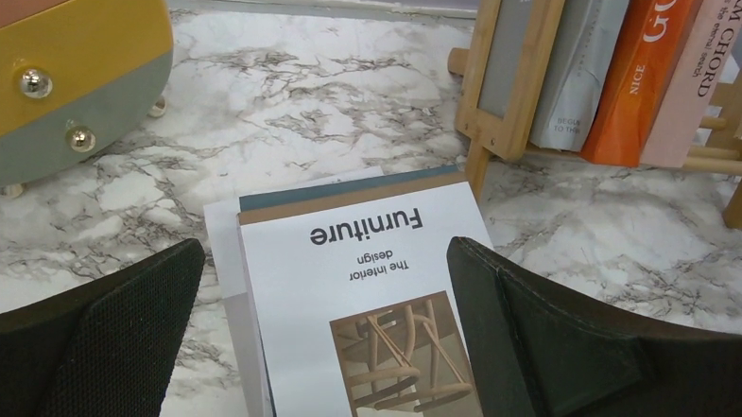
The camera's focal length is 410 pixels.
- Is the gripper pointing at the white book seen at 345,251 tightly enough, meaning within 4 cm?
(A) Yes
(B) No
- (B)
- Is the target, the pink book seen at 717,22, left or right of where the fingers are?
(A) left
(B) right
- (B)
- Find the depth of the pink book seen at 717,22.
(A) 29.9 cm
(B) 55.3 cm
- (A)
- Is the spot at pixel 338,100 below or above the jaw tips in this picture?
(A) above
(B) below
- (A)
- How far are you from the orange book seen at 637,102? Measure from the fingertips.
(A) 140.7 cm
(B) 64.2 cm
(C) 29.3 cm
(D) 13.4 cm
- (C)
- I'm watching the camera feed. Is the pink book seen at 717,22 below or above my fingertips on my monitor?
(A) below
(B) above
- (B)
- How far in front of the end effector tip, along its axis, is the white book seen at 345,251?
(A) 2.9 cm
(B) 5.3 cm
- (B)
